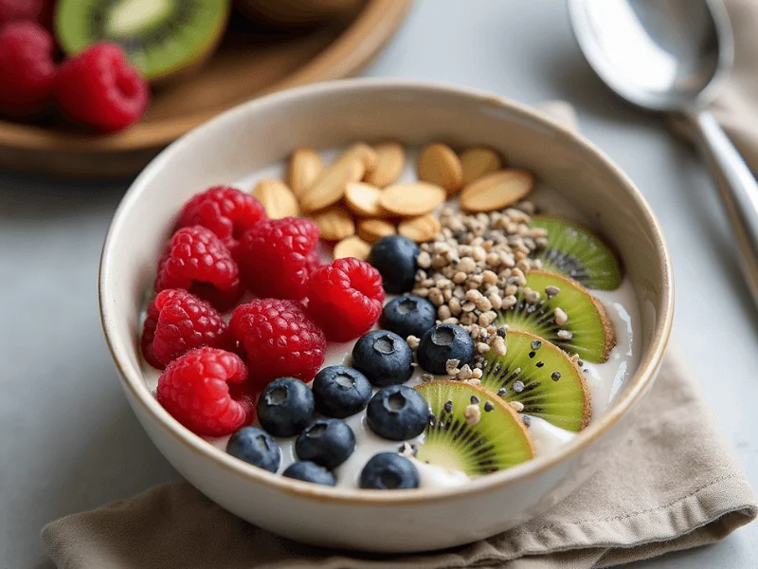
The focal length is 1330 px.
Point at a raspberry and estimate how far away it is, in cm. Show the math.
Position in the image: (207, 392)
Opposite edges: (165, 371), (254, 415)
Size in pixels = √((254 − 165)² + (415 − 371)²) = 99 px
Actual size ≈ 2.4 cm
Depth = focal length × actual size ÷ size in pixels = 1330 × 2.4 ÷ 99 = 32.2 cm
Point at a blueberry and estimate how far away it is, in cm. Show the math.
Position in the image: (285, 407)
Opposite edges: (270, 432), (301, 381)
Size in pixels = √((301 − 270)² + (432 − 381)²) = 60 px
Actual size ≈ 1.5 cm
Depth = focal length × actual size ÷ size in pixels = 1330 × 1.5 ÷ 60 = 33.2 cm
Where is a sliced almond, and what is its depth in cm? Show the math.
Position in the image: (496, 191)
Opposite edges: (460, 203), (533, 177)
Size in pixels = √((533 − 460)² + (203 − 177)²) = 77 px
Actual size ≈ 2.3 cm
Depth = focal length × actual size ÷ size in pixels = 1330 × 2.3 ÷ 77 = 39.7 cm
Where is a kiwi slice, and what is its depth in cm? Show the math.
Position in the image: (471, 433)
Opposite edges: (416, 388), (532, 457)
Size in pixels = √((532 − 416)² + (457 − 388)²) = 135 px
Actual size ≈ 3.4 cm
Depth = focal length × actual size ÷ size in pixels = 1330 × 3.4 ÷ 135 = 33.5 cm
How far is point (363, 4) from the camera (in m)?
0.48
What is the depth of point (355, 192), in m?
0.39
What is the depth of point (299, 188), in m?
0.40
